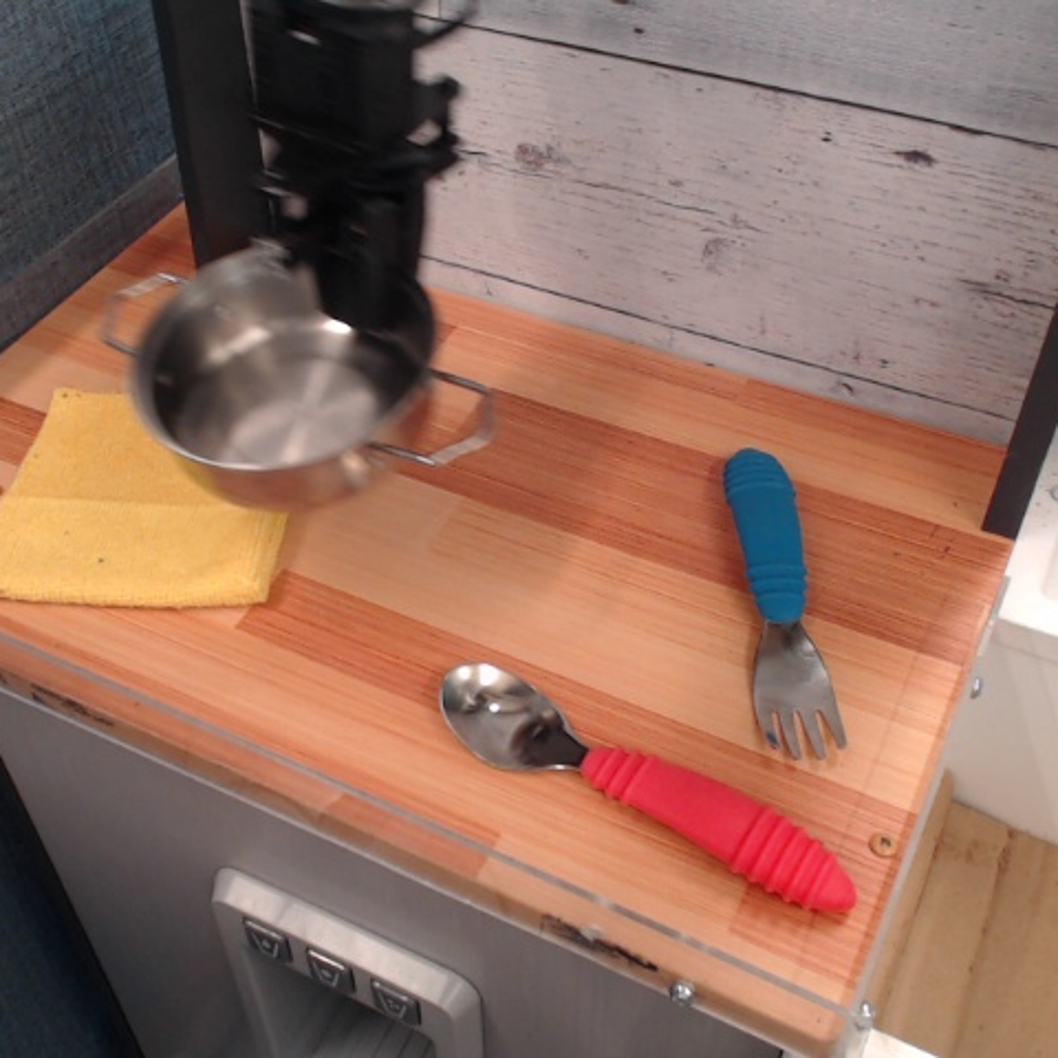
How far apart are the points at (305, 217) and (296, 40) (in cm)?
5.2
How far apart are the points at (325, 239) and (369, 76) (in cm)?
5.1
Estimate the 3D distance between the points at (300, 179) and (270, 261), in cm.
2.7
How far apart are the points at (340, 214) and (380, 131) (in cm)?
2.9
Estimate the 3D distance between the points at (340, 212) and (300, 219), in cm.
1.5
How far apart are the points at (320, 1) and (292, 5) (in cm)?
1.7
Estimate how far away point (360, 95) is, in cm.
40.2
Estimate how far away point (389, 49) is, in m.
0.401
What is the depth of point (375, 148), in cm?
41.4
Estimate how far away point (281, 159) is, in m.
0.403
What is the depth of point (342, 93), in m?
0.405
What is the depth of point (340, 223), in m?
0.424
